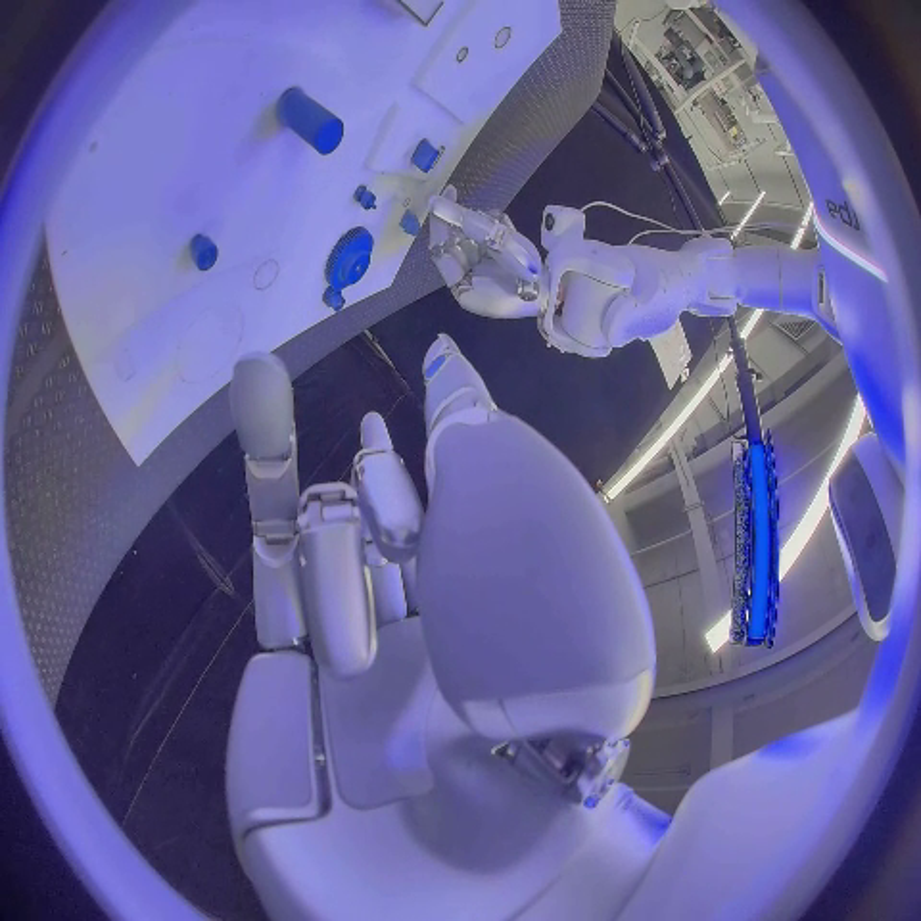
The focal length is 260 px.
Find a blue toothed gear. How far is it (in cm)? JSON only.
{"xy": [350, 258], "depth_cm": 22.2}
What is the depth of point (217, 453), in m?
0.582
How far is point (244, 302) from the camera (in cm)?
15.4
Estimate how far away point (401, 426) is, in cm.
113.9
